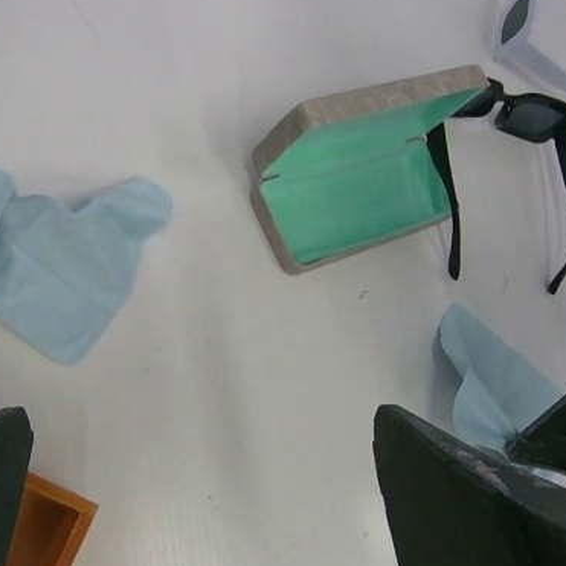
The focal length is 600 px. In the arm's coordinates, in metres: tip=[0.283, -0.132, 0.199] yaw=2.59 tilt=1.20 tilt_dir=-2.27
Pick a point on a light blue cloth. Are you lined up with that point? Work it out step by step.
Light blue cloth: at (51, 263)
Spot straight below the gripper: (76, 475)
Gap right in the picture ≈ -0.022 m
Gap up in the picture ≈ 0.112 m
Picture right, in the arm's axes = (cos(yaw), sin(yaw)) = (cos(2.59), sin(2.59)) = (-0.852, 0.524)
Picture up, in the arm's axes = (-sin(yaw), cos(yaw)) = (-0.524, -0.852)
Move = gap right × picture right + gap up × picture up = -0.022 × (-0.852, 0.524) + 0.112 × (-0.524, -0.852) = (-0.040, -0.107) m
Goal = tip + move = (0.283, -0.132) + (-0.040, -0.107) = (0.243, -0.239) m
Distance to move = √((-0.040)² + (-0.107)²) = 0.114 m
Lined up (within 0.02 m)? 0.114 ≥ 0.02, so no
